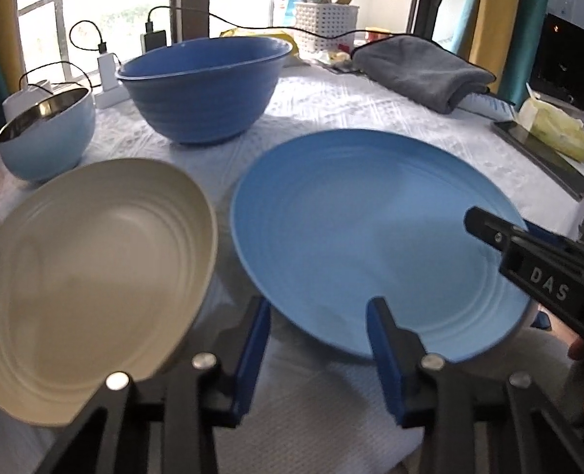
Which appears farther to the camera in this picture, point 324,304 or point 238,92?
point 238,92

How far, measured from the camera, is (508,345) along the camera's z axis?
0.136 metres

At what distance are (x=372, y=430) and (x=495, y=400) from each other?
0.070 m

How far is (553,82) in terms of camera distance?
3.129 ft

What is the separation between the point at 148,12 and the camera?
1.343 metres

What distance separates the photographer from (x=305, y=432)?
11.0 cm

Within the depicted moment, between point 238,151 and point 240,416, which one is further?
point 238,151

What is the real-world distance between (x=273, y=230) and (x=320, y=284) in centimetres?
4.3

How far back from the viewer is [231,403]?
6.8 centimetres

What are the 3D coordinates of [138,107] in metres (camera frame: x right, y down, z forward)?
(-0.134, -0.110, 0.215)

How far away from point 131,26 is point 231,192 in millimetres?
1988

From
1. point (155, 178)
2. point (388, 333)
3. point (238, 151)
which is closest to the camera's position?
point (388, 333)

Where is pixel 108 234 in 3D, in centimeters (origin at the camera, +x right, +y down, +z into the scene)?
(-12.6, -0.1, 17.8)

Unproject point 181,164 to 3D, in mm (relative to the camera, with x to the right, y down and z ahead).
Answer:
(-98, -63, 244)

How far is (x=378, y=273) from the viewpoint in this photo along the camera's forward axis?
16.4cm

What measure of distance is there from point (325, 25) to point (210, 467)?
0.591 meters

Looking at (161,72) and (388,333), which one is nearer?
(388,333)

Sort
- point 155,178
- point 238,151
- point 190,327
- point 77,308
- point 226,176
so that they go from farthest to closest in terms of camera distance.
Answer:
point 238,151 → point 226,176 → point 155,178 → point 77,308 → point 190,327

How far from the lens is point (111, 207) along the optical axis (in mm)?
193

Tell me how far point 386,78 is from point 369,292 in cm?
37.2

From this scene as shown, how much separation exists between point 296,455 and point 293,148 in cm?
19.4

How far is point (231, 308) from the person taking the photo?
15.2 cm

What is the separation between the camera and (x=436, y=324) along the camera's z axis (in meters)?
0.139
